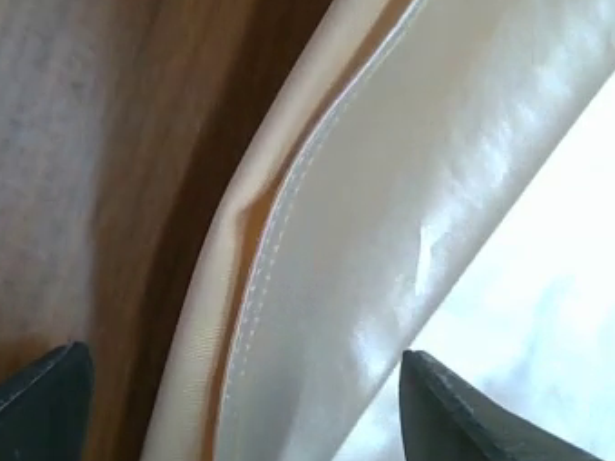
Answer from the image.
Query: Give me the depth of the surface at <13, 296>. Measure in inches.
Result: 5.8 inches
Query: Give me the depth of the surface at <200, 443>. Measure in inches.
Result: 6.1 inches
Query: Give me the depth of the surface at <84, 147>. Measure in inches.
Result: 6.2 inches
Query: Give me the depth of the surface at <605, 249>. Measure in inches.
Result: 10.3 inches
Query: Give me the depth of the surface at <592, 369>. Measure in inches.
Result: 10.1 inches
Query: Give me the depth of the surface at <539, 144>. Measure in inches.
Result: 9.1 inches
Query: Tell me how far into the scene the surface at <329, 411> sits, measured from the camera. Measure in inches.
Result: 7.1 inches
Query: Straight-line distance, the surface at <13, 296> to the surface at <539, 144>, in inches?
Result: 6.6 inches
